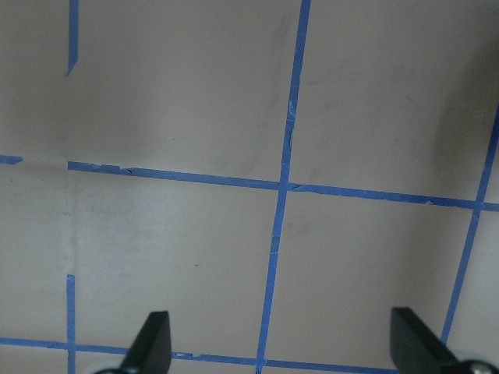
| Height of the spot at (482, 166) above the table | 0.0cm |
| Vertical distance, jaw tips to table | 27.1cm |
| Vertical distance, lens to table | 41.4cm |
